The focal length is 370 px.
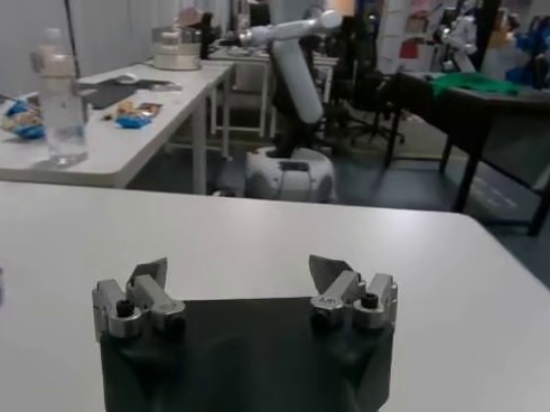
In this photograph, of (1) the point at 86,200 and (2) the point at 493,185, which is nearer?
(1) the point at 86,200

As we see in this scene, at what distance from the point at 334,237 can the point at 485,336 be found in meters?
0.210

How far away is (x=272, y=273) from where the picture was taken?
1.430 feet

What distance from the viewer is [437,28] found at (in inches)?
217.00

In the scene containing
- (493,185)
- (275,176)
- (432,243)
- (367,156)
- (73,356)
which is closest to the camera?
(73,356)

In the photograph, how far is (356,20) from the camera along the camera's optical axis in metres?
3.763

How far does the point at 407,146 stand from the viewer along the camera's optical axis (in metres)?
3.768

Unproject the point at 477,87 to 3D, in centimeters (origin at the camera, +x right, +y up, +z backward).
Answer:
(116.7, 68.3, -223.2)

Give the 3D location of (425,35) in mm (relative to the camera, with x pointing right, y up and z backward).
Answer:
(1948, 2229, -5000)

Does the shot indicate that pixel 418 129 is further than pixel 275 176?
Yes

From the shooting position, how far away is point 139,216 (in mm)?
528

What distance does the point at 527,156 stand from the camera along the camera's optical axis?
2.266m

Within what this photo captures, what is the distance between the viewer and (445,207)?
2.595 meters

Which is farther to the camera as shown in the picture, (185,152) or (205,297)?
(185,152)

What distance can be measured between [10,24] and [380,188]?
267.2cm

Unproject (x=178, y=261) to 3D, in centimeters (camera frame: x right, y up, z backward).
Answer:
(-11.6, -6.7, -43.8)

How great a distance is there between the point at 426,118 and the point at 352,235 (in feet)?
7.437

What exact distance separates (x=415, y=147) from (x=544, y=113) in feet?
5.702

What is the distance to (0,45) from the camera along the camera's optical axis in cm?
207.3

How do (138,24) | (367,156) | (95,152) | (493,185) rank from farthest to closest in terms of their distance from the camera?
(138,24)
(367,156)
(493,185)
(95,152)

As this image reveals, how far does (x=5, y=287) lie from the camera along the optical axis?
368 mm

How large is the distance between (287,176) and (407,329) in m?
1.905

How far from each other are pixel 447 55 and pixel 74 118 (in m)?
5.936
